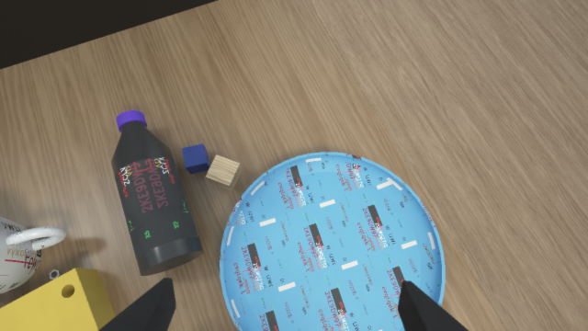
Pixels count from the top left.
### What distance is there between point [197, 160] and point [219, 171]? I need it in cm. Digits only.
3

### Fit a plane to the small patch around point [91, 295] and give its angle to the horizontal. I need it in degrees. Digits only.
90

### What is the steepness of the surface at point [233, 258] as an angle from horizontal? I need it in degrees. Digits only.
31

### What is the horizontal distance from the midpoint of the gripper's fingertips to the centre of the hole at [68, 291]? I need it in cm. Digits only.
20

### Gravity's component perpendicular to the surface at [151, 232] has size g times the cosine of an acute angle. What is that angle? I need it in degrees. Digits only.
6

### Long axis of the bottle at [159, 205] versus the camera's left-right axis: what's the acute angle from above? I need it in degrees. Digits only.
67

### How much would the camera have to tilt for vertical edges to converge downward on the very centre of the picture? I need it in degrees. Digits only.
19

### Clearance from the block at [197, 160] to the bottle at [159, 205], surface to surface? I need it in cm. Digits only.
1

